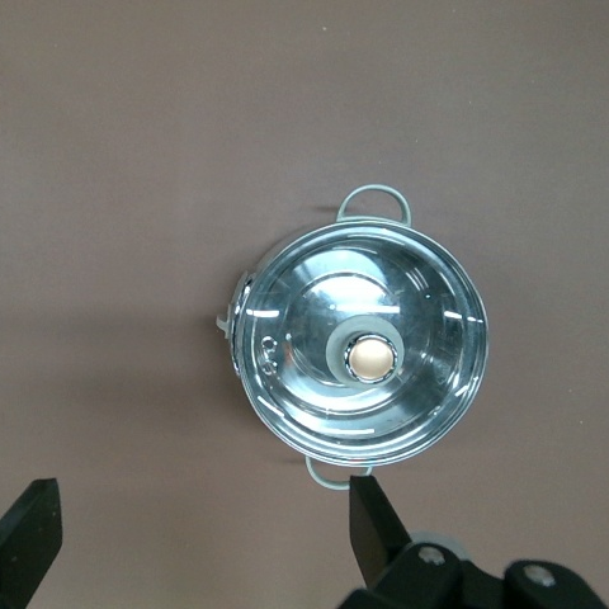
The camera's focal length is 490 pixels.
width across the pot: 24 centimeters.
